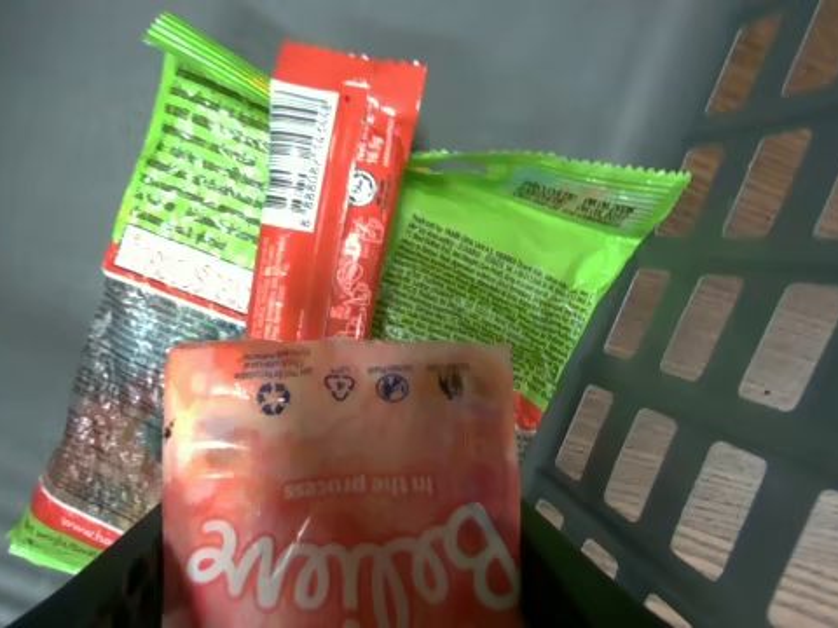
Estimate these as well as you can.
Question: If every pixel's x is replaced by the image width minus x, which side of the red packet at <348, 96> does the green packet at <522, 227> land on, right or left?
Answer: left

Question: A list of the two items meant to run from left to right was accidentally written right to left. Which item heads that mistaken list, the barcode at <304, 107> or the green packet at <522, 227>?
Answer: the green packet

